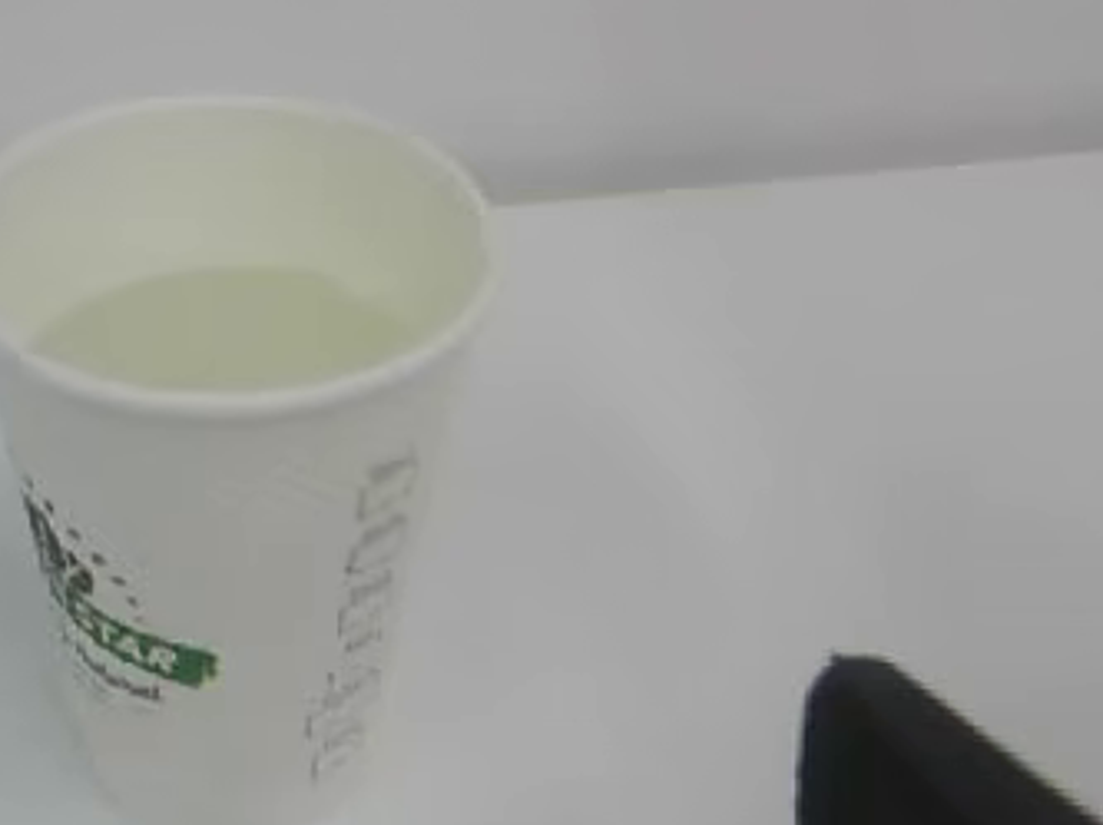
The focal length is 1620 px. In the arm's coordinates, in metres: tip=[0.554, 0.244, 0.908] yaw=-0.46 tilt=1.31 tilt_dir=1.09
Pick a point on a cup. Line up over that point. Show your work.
Cup: at (223, 571)
Where the gripper would land: below the picture
Error right in the picture: about -0.015 m
Error up in the picture: about 0.101 m
Picture right, in the arm's axes = (cos(yaw), sin(yaw)) = (cos(-0.46), sin(-0.46)) = (0.896, -0.444)
Picture up, in the arm's axes = (-sin(yaw), cos(yaw)) = (0.444, 0.896)
Move = error right * picture right + error up * picture up = -0.015 * (0.896, -0.444) + 0.101 * (0.444, 0.896) = (0.031, 0.097) m
Goal = tip + move = (0.554, 0.244) + (0.031, 0.097) = (0.585, 0.341) m
Length of the move = sqrt(0.031^2 + 0.097^2) = 0.102 m
Already lined up (within 0.02 m)? 0.102 >= 0.02, so no
